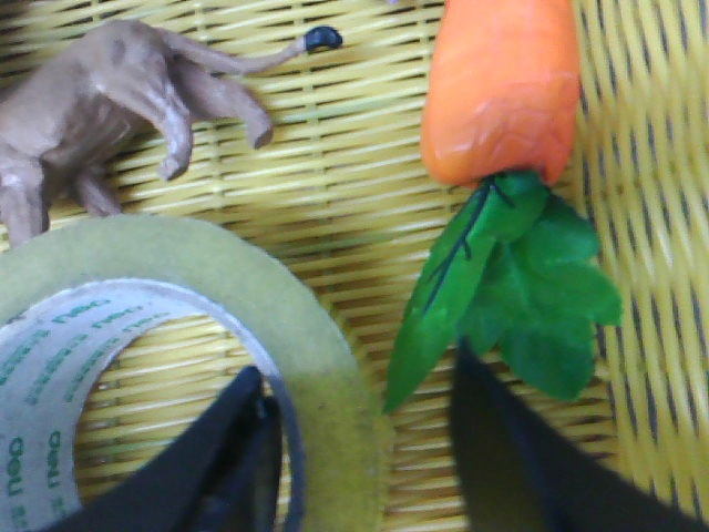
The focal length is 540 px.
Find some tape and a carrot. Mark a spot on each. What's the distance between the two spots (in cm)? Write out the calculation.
Tape: pixel (92, 283), depth: about 11.9 cm
Carrot: pixel (503, 85), depth: about 13.2 cm
Difference in the image plane: about 10.4 cm
Depth difference = 13.2 - 11.9 = 1.3 cm
Straight-line distance = sqrt(difference in the image plane^2 + depth difference^2) = sqrt(10.4^2 + 1.3^2) = 10.5 cm
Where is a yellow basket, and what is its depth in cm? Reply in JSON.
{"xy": [338, 198], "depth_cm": 17.3}
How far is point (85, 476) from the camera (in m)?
0.162
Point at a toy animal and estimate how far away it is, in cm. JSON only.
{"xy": [131, 74], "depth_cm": 15.5}
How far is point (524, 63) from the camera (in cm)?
13.3
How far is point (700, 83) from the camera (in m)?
0.124
